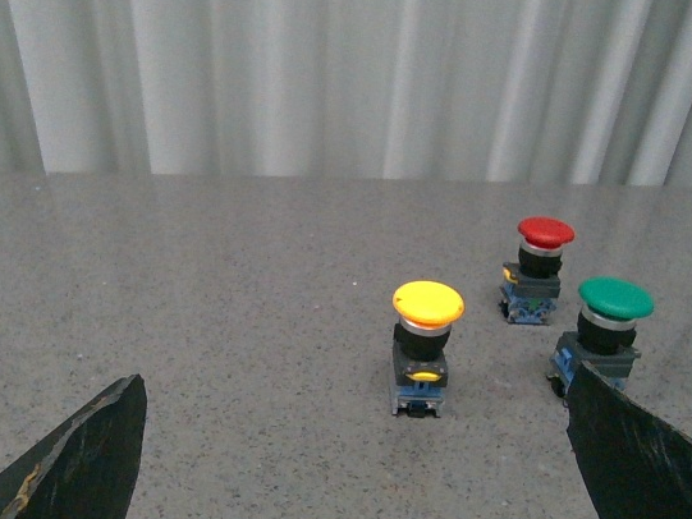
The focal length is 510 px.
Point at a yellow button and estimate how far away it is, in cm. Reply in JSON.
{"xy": [425, 303], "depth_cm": 27.4}
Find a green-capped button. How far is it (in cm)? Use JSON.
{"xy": [615, 298], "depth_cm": 28.3}
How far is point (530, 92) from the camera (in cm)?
63.4
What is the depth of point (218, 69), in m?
0.647
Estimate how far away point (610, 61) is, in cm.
61.2
